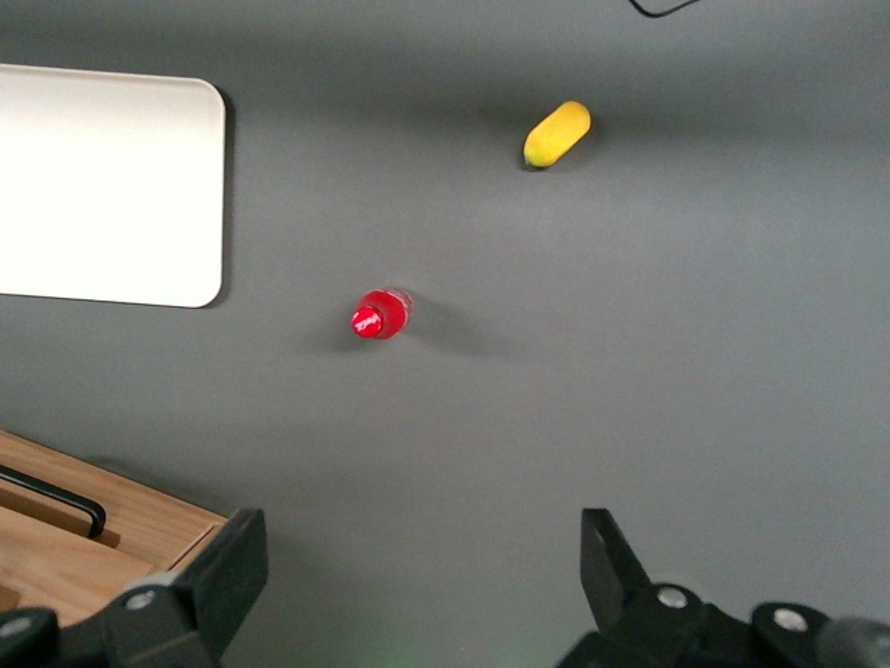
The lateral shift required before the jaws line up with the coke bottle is 5.7 centimetres left.
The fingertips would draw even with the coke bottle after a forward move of 32.7 centimetres.
